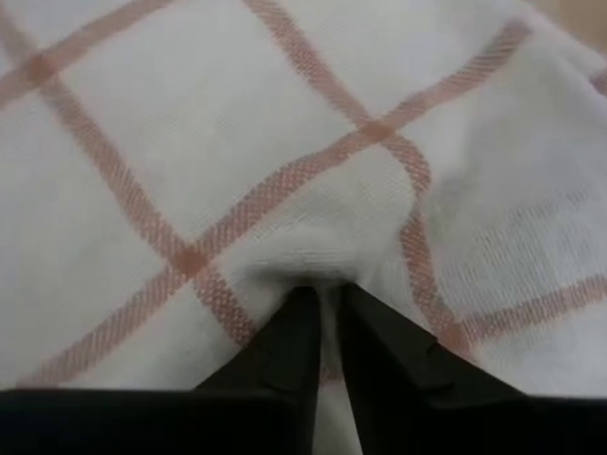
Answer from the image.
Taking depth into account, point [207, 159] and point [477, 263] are 0.073 m apart.
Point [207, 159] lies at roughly 0.109 m from the camera.
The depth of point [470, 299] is 0.109 m.
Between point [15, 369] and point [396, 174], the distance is 0.104 m.
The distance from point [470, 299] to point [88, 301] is 0.093 m.
